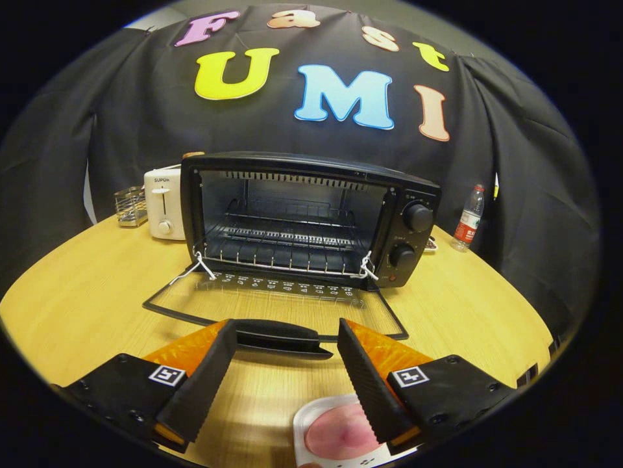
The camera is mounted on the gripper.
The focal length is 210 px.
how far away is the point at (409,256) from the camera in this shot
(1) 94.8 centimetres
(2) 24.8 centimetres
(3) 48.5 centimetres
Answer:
2
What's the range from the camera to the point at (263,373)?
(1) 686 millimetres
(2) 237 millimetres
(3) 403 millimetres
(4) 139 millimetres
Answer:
4
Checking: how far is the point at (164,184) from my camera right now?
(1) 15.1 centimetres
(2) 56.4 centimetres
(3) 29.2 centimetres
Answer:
3
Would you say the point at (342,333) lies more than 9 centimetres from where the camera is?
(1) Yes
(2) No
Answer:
1
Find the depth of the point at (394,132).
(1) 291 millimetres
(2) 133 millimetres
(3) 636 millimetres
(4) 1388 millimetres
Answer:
3
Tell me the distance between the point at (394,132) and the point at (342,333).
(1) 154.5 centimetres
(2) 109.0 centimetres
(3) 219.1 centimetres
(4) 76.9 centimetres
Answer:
4
